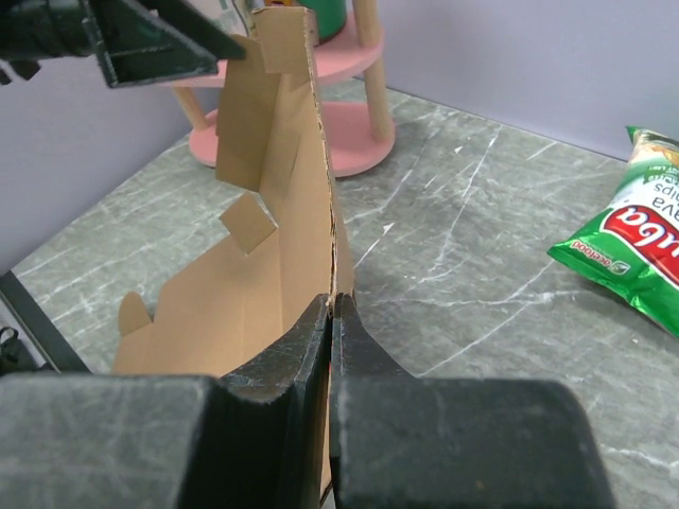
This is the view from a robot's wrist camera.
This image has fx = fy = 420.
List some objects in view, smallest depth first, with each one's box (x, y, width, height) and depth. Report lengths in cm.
1. green chip bag: [547, 127, 132, 209], 43.2 cm
2. pink tiered shelf: [170, 0, 225, 177], 71.4 cm

